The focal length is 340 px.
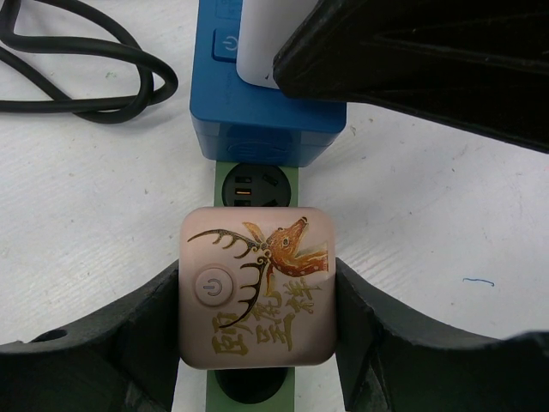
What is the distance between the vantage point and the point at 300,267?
118 millimetres

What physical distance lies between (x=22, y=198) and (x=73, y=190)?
2.7 centimetres

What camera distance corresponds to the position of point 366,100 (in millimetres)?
97

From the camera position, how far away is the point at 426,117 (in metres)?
0.090

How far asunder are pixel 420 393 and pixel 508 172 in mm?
237

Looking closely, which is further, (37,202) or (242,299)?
(37,202)

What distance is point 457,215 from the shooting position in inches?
9.07

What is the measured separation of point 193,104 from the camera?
11.8 centimetres

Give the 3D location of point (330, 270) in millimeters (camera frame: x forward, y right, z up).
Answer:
(120, 18, -22)

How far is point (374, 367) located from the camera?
3.28 inches

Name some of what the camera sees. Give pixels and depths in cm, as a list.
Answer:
- green power strip [293, 184]: 17.4 cm
- blue adapter [267, 129]: 12.3 cm

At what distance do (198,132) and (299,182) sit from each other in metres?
0.096

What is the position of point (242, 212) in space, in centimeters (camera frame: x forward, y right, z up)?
(12.0, -1.4, -0.1)

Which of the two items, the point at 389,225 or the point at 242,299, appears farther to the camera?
the point at 389,225

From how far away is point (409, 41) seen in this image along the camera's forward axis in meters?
0.074

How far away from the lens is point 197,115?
11.8cm

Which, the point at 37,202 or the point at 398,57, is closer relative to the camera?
the point at 398,57

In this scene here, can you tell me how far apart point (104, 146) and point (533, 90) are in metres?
0.206
